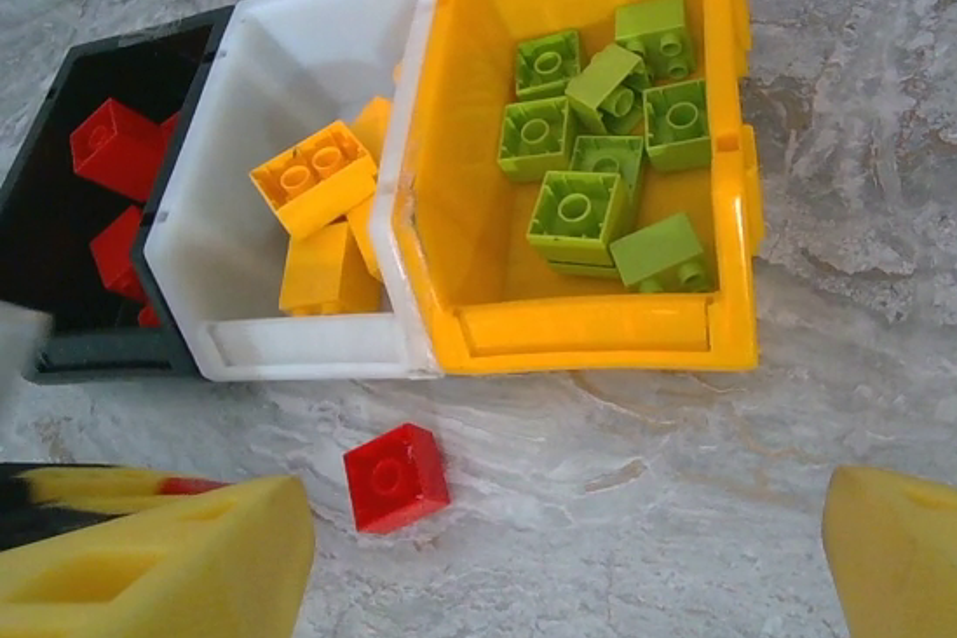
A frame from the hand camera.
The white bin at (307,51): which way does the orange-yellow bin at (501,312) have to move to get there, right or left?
Left.
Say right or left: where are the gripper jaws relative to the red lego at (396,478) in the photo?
Right.
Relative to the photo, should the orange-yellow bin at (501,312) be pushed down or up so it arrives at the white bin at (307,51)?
Up.
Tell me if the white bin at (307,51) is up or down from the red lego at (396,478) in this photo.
Up.
